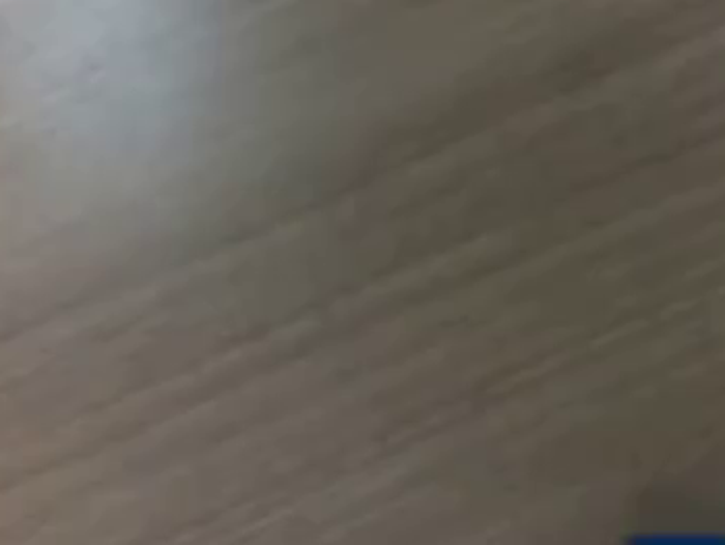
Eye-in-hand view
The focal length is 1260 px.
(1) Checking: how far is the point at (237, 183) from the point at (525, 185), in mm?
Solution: 51 millimetres
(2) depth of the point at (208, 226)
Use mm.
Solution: 228 millimetres
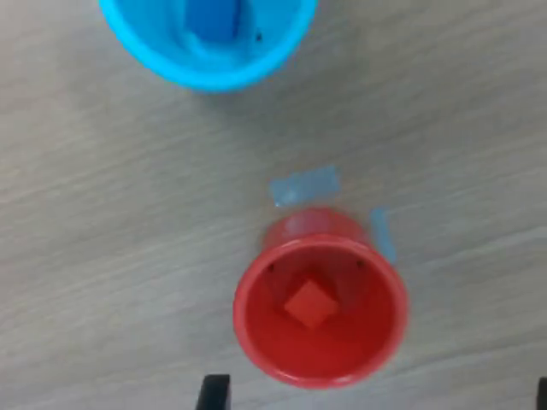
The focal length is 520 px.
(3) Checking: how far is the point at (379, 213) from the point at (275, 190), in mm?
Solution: 70 millimetres
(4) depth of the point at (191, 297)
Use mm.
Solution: 369 millimetres
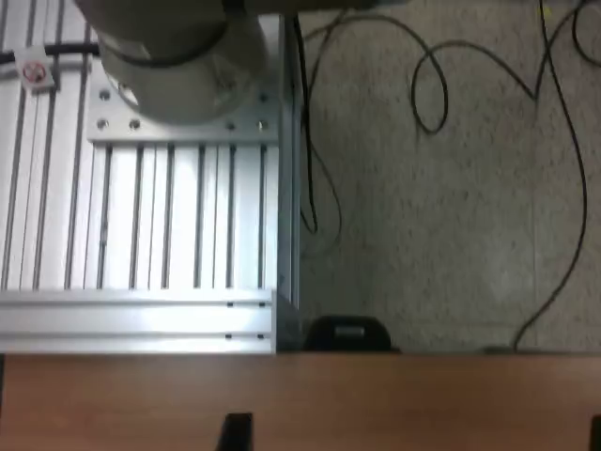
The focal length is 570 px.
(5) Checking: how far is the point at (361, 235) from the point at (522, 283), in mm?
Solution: 375 millimetres
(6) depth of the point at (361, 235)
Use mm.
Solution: 1326 millimetres
